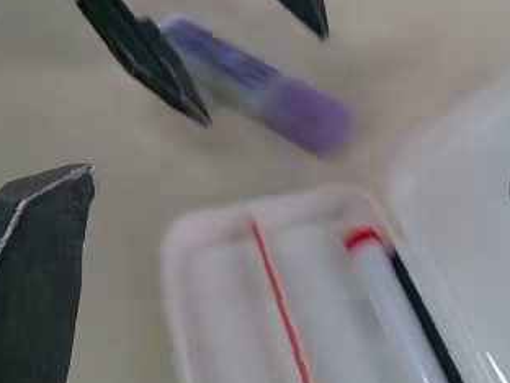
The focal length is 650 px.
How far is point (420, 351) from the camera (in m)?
0.222
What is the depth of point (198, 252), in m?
0.250
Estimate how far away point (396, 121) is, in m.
0.304
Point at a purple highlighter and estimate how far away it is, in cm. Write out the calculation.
Position in the image: (281, 100)
Endpoints: (238, 108), (264, 62)
Size in the image = √((264 - 238)² + (108 - 62)²) = 53 px
Actual size ≈ 2.5 cm
Depth = focal length × actual size / size in the image = 650 × 2.5 / 53 = 30.7 cm
